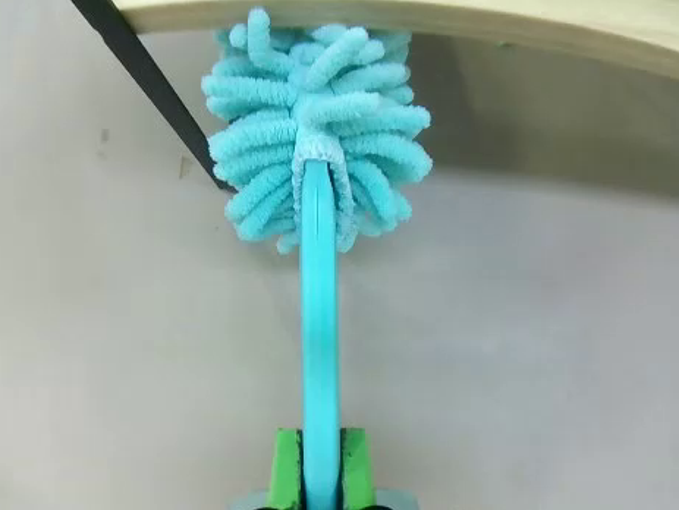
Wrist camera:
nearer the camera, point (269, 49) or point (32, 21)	Point (269, 49)
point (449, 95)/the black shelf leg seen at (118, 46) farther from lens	Point (449, 95)
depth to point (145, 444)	0.27 metres
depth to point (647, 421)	0.26 metres
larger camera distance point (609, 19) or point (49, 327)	Point (49, 327)
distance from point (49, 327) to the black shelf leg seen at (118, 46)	0.20 metres
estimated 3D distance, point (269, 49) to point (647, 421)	0.28 metres
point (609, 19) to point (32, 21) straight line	0.38 metres
